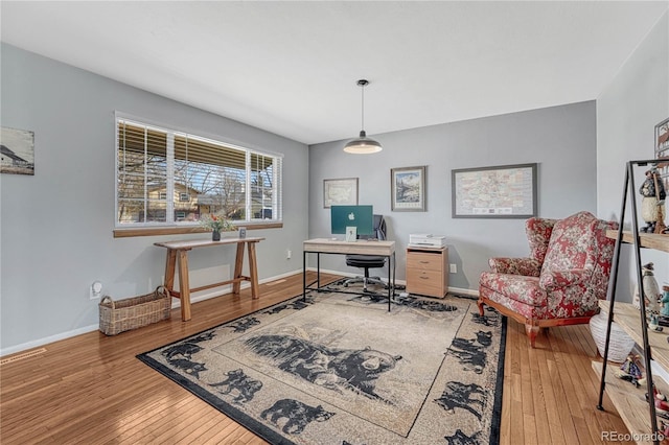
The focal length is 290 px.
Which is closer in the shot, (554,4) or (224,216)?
(554,4)

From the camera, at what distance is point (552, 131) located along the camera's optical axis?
351 cm

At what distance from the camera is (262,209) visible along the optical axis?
4.70 meters

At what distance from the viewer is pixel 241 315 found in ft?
10.2

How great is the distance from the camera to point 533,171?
3.60 m

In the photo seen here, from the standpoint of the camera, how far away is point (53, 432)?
1490 millimetres

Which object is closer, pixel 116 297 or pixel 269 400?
pixel 269 400

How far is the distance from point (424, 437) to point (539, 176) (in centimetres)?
345

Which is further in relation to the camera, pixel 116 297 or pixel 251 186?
pixel 251 186

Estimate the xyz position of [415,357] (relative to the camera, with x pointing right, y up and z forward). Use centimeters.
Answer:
(63, -105, 222)

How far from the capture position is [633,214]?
4.07 ft

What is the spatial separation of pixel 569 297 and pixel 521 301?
0.36m

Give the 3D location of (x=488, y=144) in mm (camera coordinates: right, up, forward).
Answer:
(2087, 1054, 3877)

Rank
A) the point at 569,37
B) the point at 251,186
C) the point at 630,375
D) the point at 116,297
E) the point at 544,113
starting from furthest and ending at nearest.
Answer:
the point at 251,186, the point at 544,113, the point at 116,297, the point at 569,37, the point at 630,375

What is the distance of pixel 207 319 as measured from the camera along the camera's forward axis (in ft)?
9.96

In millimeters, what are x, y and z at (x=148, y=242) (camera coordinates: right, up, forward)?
(-2051, -225, 3166)

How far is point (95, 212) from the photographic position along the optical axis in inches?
109

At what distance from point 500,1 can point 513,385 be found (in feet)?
8.00

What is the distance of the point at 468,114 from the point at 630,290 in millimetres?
2533

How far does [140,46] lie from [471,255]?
4.29m

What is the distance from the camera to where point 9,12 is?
1.91 meters

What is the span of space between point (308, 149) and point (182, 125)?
99.1 inches

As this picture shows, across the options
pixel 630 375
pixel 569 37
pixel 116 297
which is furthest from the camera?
pixel 116 297
